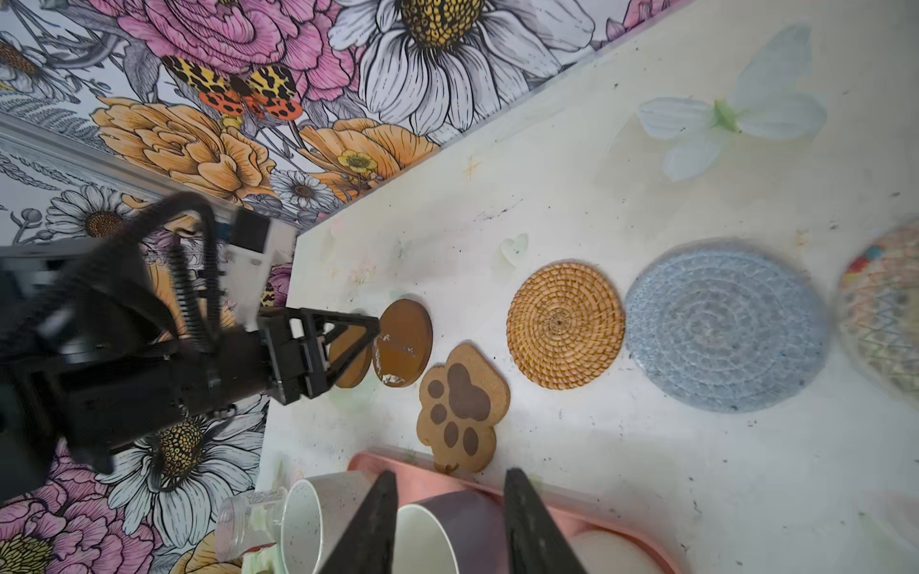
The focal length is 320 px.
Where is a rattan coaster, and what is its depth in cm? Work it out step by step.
Location: (566, 317)
Opposite edges: (514, 359), (615, 292)
Span in the image = √((615 − 514)² + (359 − 292)²) = 121 px
Actual span ≈ 10.5 cm
Depth = focal length × actual span ÷ span in the image = 320 × 10.5 ÷ 121 = 27.8 cm
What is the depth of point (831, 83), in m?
0.208
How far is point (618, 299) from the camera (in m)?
0.262
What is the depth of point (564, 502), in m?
0.261
